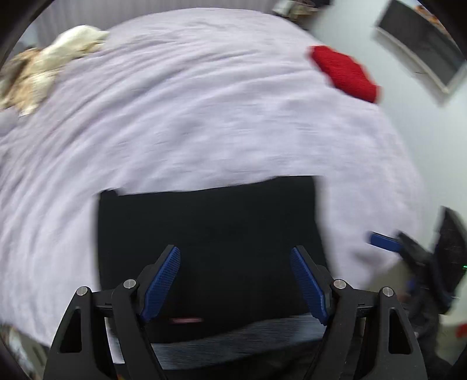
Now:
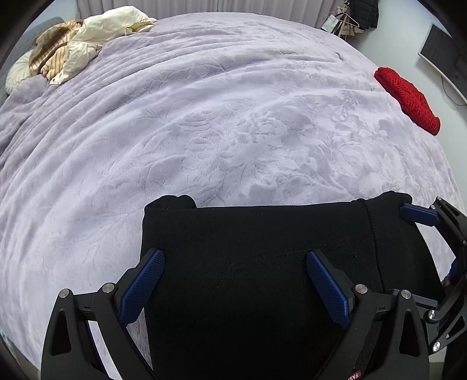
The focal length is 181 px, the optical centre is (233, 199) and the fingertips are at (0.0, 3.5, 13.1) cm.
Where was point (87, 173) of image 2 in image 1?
[65, 188]
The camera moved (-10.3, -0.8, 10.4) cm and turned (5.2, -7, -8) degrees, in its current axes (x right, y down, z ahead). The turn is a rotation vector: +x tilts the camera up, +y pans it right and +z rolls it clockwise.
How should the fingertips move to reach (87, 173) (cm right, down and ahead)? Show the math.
In image 1: (65, 188)
Lens distortion: too large to triangulate
Depth ≈ 16.6 cm
Right of the camera ≈ -17.9 cm
Down from the camera ≈ -3.2 cm
Offset = (right, down, depth) - fingertips = (-17.9, -3.2, 16.6) - (0.0, 3.5, 13.1) = (-17.9, -6.7, 3.5) cm
Between the fingers? no
